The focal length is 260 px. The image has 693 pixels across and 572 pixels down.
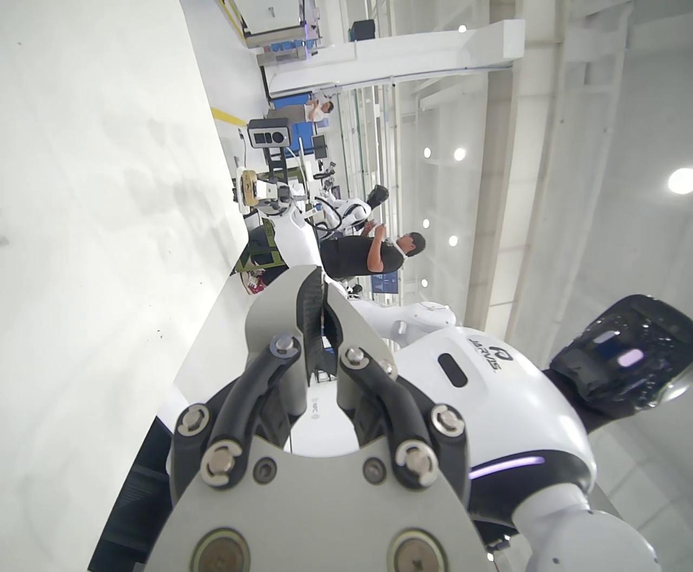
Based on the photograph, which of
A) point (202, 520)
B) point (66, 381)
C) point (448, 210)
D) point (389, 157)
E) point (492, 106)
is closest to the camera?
point (202, 520)

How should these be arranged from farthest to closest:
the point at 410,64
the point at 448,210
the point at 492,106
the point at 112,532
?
the point at 448,210 > the point at 410,64 > the point at 492,106 > the point at 112,532

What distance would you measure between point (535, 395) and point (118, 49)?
0.74 m

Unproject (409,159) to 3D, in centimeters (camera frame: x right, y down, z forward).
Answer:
(170.7, -269.4, 531.4)

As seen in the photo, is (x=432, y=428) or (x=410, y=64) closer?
(x=432, y=428)

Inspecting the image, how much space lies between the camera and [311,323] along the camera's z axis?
0.11m

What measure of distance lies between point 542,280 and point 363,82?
4105 mm

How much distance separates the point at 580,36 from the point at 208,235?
395.0cm

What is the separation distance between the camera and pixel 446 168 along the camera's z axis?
180.33 inches

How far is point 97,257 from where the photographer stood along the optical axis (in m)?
0.26

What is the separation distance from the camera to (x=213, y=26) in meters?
2.69

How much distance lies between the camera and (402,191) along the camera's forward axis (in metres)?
5.62

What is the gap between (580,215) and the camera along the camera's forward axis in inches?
107.07

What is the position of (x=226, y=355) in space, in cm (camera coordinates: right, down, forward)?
(-74.4, 48.7, 188.7)

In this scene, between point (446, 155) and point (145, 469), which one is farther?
point (446, 155)

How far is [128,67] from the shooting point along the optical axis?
0.34 meters

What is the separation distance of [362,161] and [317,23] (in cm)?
246.1

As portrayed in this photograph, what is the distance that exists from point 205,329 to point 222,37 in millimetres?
3589

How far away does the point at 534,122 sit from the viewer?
114.03 inches

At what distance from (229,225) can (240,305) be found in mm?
1776

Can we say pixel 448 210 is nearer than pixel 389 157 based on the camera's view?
Yes

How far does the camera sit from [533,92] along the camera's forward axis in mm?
2758

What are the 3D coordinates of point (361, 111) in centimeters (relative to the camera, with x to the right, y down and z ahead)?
(69.5, -364.3, 519.9)
